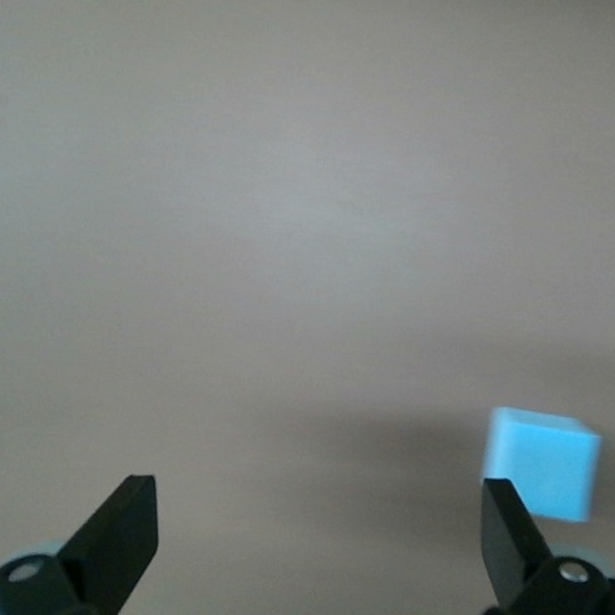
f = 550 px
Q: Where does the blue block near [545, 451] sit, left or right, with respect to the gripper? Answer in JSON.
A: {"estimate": "right"}
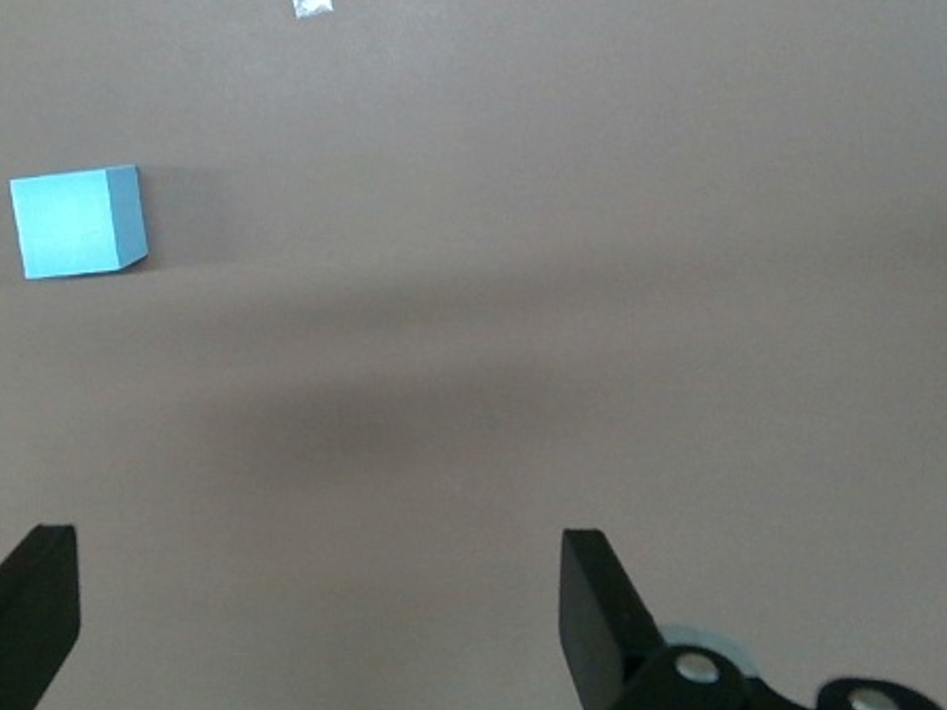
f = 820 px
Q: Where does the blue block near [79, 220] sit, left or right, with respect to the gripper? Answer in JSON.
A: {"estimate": "left"}
